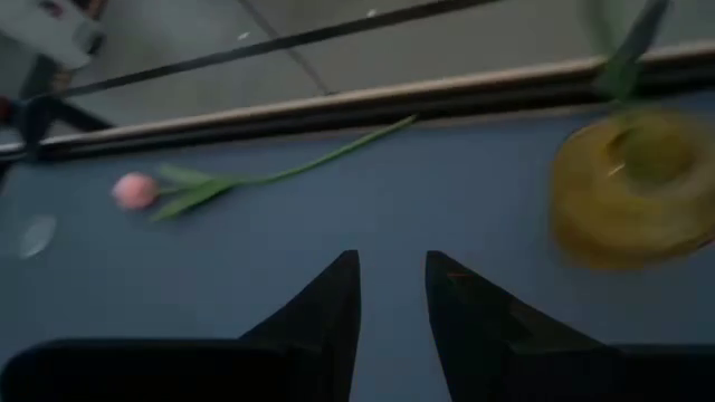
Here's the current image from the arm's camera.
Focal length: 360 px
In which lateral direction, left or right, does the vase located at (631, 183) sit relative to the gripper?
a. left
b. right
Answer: b.
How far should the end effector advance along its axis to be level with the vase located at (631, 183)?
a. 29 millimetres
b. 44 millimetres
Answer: b.
